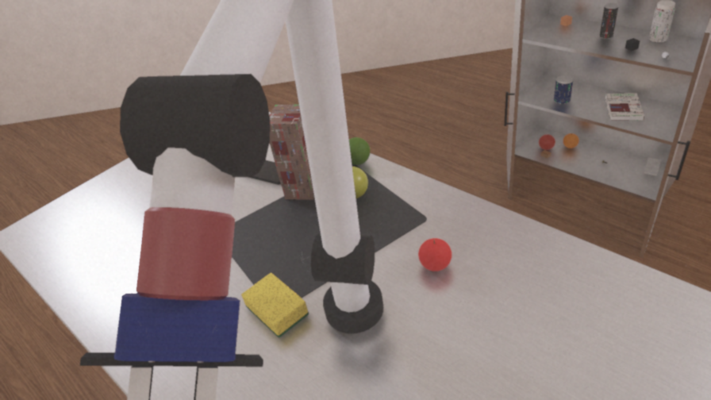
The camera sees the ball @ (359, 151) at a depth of 49.8 inches.
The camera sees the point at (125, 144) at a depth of 16.2 inches.
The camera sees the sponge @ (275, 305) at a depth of 37.8 inches.
